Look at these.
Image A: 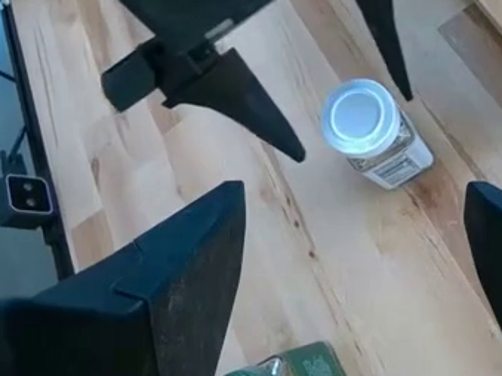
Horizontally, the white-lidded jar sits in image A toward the right.
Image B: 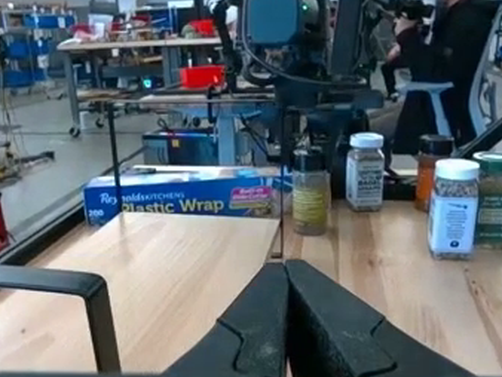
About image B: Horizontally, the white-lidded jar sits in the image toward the right.
